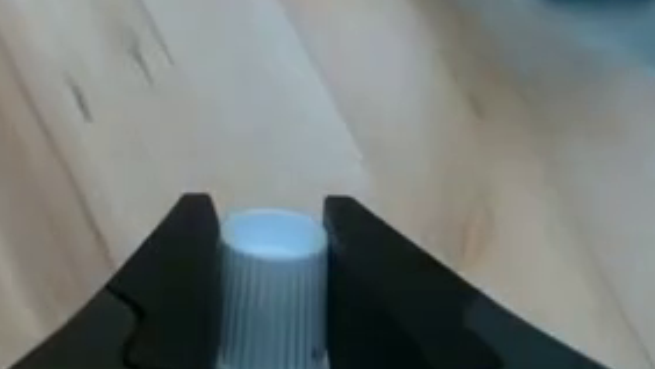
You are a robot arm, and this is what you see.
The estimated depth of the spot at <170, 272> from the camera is 0.079 metres.
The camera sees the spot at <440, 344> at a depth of 0.068 metres.
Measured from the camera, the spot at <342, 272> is 0.087 metres away.
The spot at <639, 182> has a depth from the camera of 0.289 metres.
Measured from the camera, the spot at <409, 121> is 0.279 metres away.
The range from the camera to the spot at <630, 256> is 0.289 metres.
